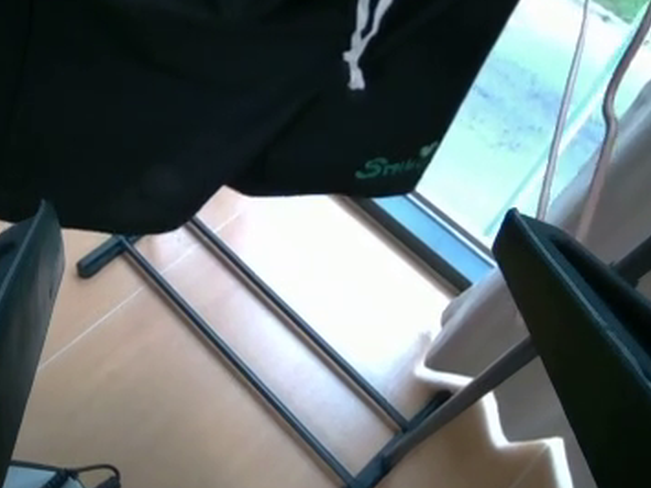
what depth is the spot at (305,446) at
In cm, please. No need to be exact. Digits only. 121
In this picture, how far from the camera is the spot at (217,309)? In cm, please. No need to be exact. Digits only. 133
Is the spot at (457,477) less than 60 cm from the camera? nope
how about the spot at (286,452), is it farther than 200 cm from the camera nope
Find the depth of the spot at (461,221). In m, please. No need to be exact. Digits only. 1.53
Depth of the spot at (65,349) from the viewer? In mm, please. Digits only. 1231
